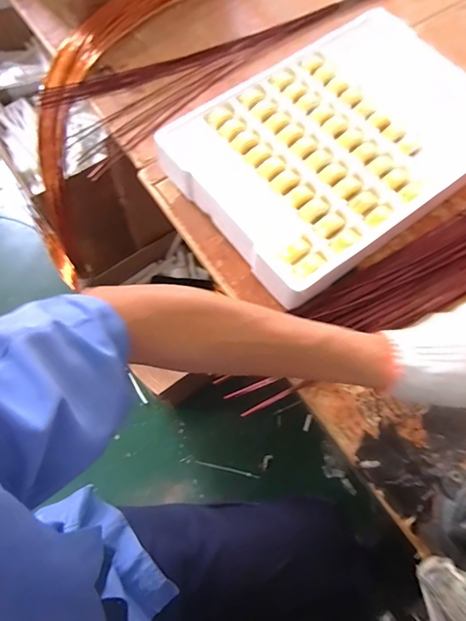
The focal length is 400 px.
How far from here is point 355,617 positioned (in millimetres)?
536

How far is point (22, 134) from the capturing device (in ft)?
3.270

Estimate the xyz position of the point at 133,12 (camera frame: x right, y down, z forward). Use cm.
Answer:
(-16.8, -49.5, 67.7)

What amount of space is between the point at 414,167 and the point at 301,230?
0.590ft

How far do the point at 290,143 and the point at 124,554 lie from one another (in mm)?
581

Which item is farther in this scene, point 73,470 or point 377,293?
point 377,293

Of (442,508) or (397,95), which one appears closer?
(442,508)

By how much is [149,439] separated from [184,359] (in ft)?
2.987

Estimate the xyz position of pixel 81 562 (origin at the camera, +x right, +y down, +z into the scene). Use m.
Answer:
(-0.103, 0.171, 0.256)

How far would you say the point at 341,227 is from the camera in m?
0.489

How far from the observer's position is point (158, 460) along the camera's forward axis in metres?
1.129

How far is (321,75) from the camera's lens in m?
0.580

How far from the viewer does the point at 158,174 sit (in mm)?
582

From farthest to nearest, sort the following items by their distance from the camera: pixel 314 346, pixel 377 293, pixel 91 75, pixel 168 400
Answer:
pixel 168 400
pixel 91 75
pixel 377 293
pixel 314 346

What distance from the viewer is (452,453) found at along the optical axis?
1.434ft

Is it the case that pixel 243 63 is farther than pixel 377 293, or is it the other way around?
pixel 243 63

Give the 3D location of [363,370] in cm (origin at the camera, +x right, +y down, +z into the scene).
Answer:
(10.1, 4.8, 31.0)

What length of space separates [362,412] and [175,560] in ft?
0.994

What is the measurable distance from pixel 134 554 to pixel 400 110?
693 mm

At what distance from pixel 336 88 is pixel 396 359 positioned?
43.7cm

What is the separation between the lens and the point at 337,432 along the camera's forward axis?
447 mm

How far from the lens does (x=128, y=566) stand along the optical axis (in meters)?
0.491

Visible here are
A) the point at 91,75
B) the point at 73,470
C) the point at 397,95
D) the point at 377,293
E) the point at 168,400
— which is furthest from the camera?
the point at 168,400
